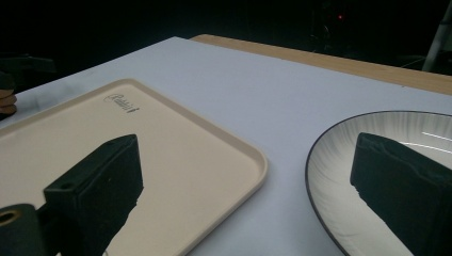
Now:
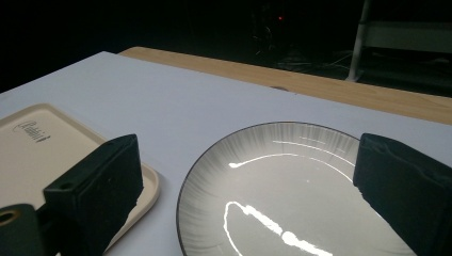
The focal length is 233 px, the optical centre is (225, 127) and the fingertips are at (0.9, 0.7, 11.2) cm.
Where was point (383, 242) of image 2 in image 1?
out of view
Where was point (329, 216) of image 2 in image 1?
out of view
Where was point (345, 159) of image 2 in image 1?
out of view
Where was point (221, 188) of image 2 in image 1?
[340, 174]
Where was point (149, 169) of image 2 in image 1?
[259, 151]
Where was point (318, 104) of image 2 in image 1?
[436, 97]
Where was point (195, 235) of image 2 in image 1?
[329, 219]
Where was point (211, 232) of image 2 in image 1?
[339, 219]
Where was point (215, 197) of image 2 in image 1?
[336, 184]
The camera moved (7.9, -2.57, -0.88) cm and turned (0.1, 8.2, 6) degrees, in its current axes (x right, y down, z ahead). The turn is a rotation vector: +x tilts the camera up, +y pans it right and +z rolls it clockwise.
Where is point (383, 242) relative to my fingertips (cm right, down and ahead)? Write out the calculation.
Match in image 1: out of view, so can't triangulate
Depth by eye: about 17.5 cm
Right of the camera = (x - centre x) * depth / focal length = (383 - 225) * 17.5 / 233 = 11.9 cm
Down from the camera = (y - centre y) * depth / focal length = (242 - 127) * 17.5 / 233 = 8.6 cm
Offset = (right, down, depth) - fingertips = (11.9, 8.6, 17.5) - (0.9, 0.7, 11.2) = (11.0, 7.9, 6.3) cm
Is that point where the fingertips would close? no
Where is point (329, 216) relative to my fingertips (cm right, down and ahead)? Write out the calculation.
Match in image 1: out of view, so can't triangulate
Depth by eye: about 19.7 cm
Right of the camera = (x - centre x) * depth / focal length = (329 - 225) * 19.7 / 233 = 8.8 cm
Down from the camera = (y - centre y) * depth / focal length = (216 - 127) * 19.7 / 233 = 7.5 cm
Offset = (right, down, depth) - fingertips = (8.8, 7.5, 19.7) - (0.9, 0.7, 11.2) = (7.9, 6.8, 8.5) cm
Is that point where the fingertips would close? no
